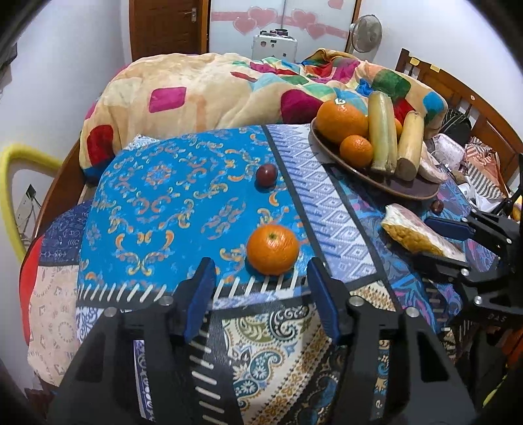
Input: How broad is the small dark red fruit near x=265, y=173? Don't use digits.
Output: Two centimetres.
Input: What's the camera's distance to the colourful patchwork blanket near x=164, y=96? Don't use digits.
Output: Thirty-eight centimetres.
